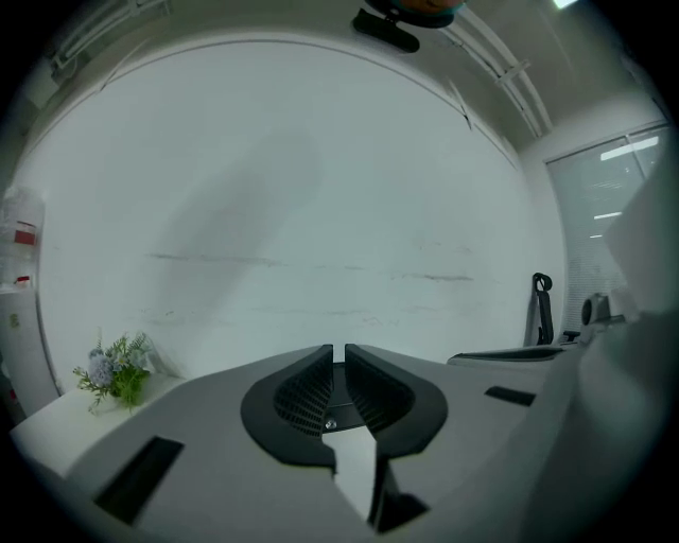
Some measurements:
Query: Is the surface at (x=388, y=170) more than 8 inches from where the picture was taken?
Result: Yes
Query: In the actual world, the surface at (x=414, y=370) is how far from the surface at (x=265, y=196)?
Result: Around 15.0 inches
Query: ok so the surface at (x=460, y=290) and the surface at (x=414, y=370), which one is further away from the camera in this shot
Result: The surface at (x=460, y=290)
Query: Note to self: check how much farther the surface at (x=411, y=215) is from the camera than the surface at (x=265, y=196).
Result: Around 4.4 inches
